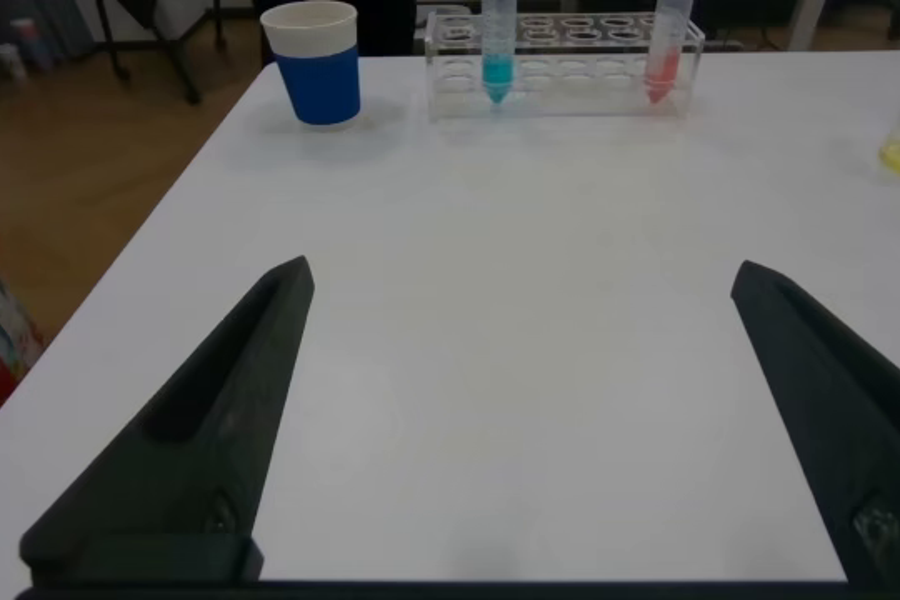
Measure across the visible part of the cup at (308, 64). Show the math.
Actual span ≈ 6.3 cm
Edges: (279, 66), (357, 62)
Span in pixels = sqrt((357 - 279)^2 + (66 - 62)^2) = 78 px
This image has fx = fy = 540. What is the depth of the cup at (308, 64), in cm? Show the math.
Depth = focal length * actual span / span in pixels = 540 * 6.3 / 78 = 43.6 cm
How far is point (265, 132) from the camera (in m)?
0.482
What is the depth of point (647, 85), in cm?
48.7
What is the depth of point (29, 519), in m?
0.228
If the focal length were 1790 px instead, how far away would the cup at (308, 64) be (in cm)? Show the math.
Depth = focal length * actual span / span in pixels = 1790 * 6.3 / 78 = 144.6 cm
